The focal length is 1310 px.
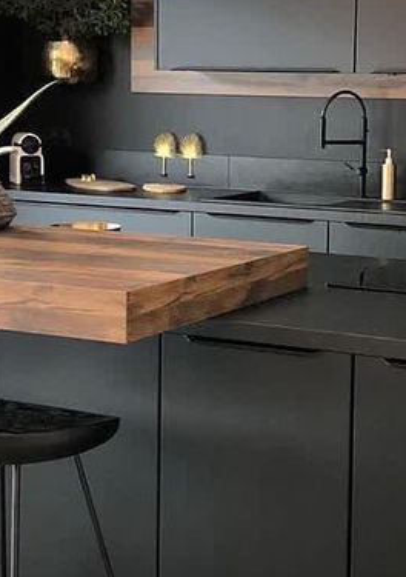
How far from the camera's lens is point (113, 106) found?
616cm

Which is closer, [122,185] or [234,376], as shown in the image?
[234,376]

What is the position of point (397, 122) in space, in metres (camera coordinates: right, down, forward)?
(0.82, -0.70, 5.49)

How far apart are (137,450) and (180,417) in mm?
146

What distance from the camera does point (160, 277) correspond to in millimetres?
2716

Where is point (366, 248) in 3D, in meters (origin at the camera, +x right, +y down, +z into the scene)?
(0.62, -0.15, 4.97)

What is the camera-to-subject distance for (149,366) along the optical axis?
3.02 m

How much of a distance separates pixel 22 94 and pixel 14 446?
4078 millimetres

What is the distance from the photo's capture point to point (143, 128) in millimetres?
6093

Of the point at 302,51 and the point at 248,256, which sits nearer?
the point at 248,256

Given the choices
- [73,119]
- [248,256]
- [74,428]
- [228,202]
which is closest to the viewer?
[74,428]

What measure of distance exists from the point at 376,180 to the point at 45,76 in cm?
172

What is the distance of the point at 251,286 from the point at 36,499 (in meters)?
0.75

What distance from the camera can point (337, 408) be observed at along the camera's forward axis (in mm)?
2797

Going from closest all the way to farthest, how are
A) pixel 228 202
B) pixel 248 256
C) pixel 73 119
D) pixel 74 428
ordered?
pixel 74 428
pixel 248 256
pixel 228 202
pixel 73 119

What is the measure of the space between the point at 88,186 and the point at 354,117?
1.19 m

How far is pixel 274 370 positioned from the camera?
2.85m

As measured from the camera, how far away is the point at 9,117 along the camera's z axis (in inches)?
129

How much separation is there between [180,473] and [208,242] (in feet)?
1.92

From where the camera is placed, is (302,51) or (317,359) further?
(302,51)

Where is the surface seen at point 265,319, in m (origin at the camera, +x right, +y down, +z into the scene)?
(0.14, 0.07, 2.87)

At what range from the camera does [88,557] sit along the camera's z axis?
3154mm

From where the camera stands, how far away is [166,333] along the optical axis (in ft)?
9.71
